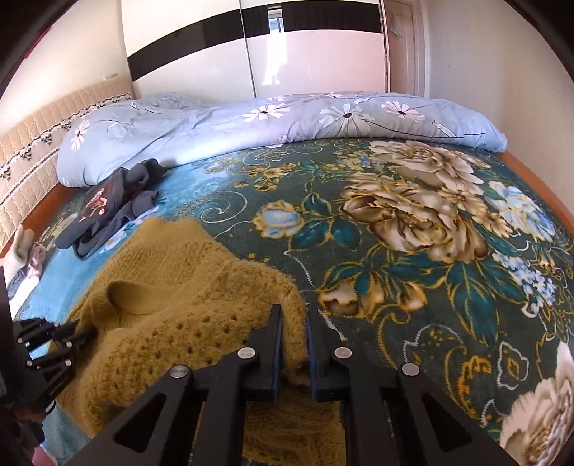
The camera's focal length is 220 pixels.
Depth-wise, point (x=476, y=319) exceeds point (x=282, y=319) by 53 mm.
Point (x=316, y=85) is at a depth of 1273 mm.
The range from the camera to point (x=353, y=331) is 182 mm.
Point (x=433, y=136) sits 458 mm from the camera.
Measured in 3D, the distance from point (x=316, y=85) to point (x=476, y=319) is 1710 mm.
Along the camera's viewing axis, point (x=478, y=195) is 298 mm out.
